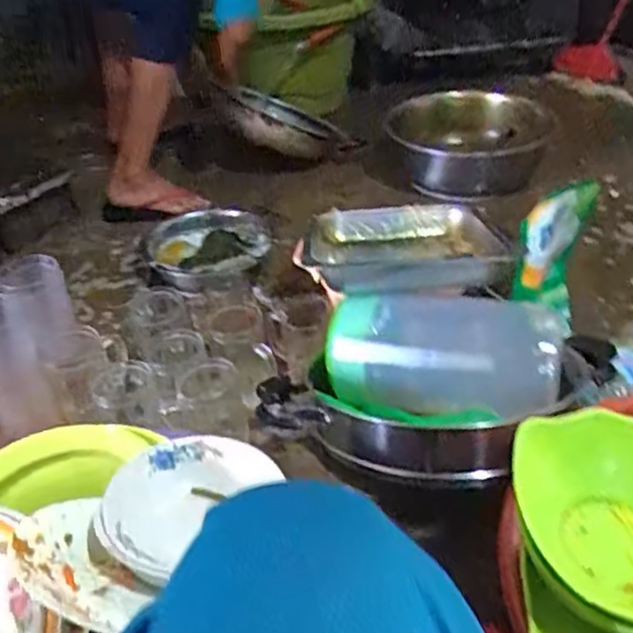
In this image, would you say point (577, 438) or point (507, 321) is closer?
point (577, 438)

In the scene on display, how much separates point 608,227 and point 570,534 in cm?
90.2

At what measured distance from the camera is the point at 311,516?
11.95 inches

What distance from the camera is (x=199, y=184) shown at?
1541 millimetres

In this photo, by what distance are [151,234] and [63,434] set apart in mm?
681

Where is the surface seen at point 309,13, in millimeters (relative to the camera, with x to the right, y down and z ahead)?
(-16, -636, 1391)

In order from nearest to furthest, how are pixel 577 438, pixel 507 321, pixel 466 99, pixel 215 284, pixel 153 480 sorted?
pixel 577 438
pixel 153 480
pixel 507 321
pixel 215 284
pixel 466 99

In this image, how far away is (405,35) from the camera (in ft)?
5.76

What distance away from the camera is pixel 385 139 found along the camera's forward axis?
1.46 m

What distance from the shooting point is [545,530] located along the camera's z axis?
0.51m

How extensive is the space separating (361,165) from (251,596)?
4.262 feet

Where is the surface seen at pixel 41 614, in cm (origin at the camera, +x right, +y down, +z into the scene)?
(-21.1, 22.8, 50.9)

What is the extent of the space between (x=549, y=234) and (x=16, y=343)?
2.249ft

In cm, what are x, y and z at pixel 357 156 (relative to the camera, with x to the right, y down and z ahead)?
(9.1, -35.7, 147.7)

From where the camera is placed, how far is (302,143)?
1.44m

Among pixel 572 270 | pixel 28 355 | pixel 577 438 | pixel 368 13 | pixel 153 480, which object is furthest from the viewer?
pixel 368 13

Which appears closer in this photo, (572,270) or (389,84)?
(572,270)

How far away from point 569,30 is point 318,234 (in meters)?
1.18

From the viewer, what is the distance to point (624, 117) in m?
1.55

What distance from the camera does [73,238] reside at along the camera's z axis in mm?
1298

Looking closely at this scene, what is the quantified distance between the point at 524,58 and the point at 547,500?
5.304 feet

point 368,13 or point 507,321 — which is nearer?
point 507,321

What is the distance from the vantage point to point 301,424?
735 mm
